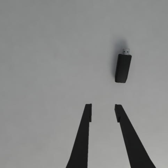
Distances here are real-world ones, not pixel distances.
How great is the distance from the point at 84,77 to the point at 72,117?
0.214ft

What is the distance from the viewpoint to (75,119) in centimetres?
19.1

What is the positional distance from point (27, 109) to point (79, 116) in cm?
7.3

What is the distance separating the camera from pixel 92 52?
0.482ft

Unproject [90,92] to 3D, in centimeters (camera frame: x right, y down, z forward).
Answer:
(0.9, 1.2, 17.0)

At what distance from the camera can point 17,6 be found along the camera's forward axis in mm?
132

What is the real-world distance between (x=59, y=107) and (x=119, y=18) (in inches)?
5.20

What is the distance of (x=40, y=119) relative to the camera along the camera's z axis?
194 mm

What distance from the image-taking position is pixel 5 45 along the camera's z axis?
15.0 centimetres

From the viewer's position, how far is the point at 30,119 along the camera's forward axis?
194 mm

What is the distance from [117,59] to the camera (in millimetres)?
149

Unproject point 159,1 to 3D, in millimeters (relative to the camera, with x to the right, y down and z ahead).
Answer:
(75, -80, 122)

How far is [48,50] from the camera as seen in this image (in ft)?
0.490

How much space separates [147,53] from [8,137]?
0.764 feet

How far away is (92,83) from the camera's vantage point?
0.539 ft

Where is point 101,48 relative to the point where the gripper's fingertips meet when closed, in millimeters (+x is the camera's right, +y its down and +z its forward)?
(3, -59, 32)

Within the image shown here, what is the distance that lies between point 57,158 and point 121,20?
0.235 metres

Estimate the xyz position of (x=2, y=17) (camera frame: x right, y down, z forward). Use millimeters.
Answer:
(-81, -67, 138)

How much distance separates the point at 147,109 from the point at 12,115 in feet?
0.628
